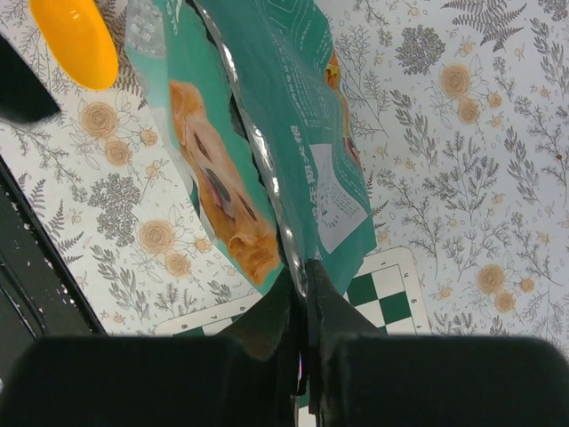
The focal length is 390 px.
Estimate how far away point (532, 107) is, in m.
0.494
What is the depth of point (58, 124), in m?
0.430
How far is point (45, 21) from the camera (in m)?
0.386
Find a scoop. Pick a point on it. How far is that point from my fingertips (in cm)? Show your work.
Where the fingertips would meet: at (304, 265), depth ≈ 14.9 cm
Scoop: at (66, 27), depth ≈ 40.1 cm
Forward = object depth − fingertip depth = 40.1 − 14.9 = 25.2 cm
Right of the fingertips ≈ -25.3 cm
Down from the fingertips ≈ -21.9 cm
Straight-line distance = √(forward² + right² + down²) = √(25.2² + (-25.3)² + (-21.9)²) = 41.9 cm
